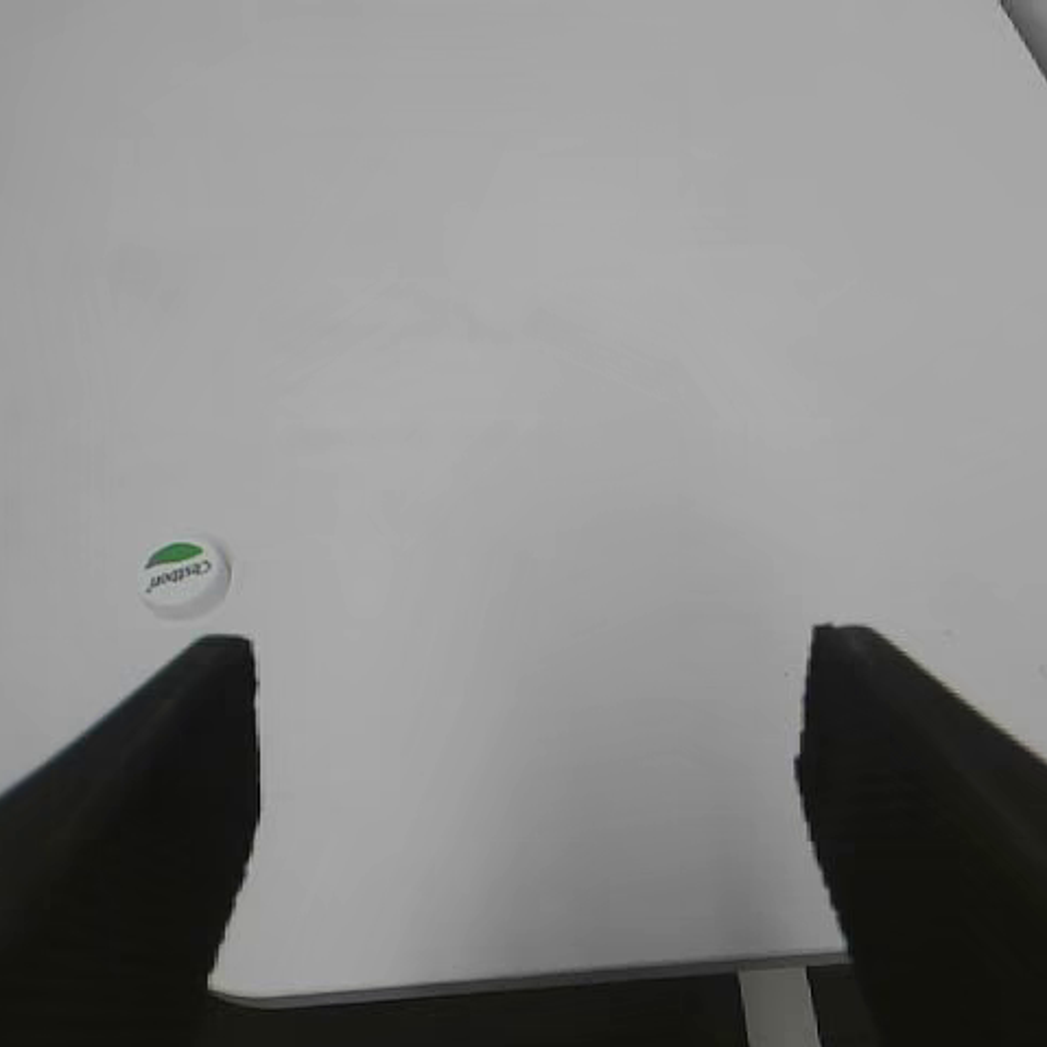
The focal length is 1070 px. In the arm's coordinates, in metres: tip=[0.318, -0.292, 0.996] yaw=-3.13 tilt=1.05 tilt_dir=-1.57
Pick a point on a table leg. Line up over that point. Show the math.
Table leg: pixel (781, 1013)
Going straight down, the gripper lands at: (509, 1044)
Error right in the image ≈ 0.085 m
Error up in the image ≈ 0.010 m
Image right, in the arm's axes = (cos(yaw), sin(yaw)) = (cos(-3.13), sin(-3.13)) = (-1.000, -0.012)
Image up, in the arm's axes = (-sin(yaw), cos(yaw)) = (0.012, -1.000)
Move = error right * image right + error up * image up = 0.085 * (-1.000, -0.012) + 0.010 * (0.012, -1.000) = (-0.085, -0.011) m
Goal = tip + move = (0.318, -0.292) + (-0.085, -0.011) = (0.233, -0.303) m
Length of the move = sqrt((-0.085)^2 + (-0.011)^2) = 0.086 m
Lined up already (within 0.02 m)? 0.086 >= 0.02, so no
